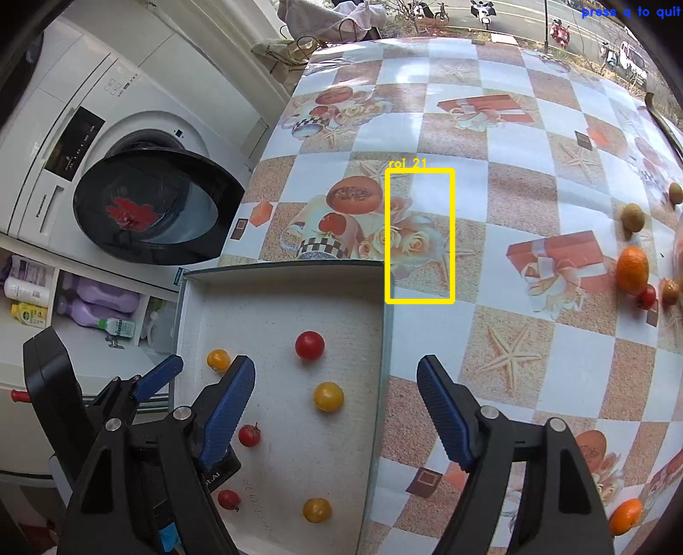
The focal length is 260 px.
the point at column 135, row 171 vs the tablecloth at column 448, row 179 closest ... tablecloth at column 448, row 179
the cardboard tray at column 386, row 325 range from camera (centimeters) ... 16.7
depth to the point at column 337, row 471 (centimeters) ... 17.3
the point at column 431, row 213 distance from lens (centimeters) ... 19.3
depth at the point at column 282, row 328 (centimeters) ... 21.9
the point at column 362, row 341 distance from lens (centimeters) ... 19.1
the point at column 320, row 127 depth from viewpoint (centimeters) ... 26.5
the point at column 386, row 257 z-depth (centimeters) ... 20.1
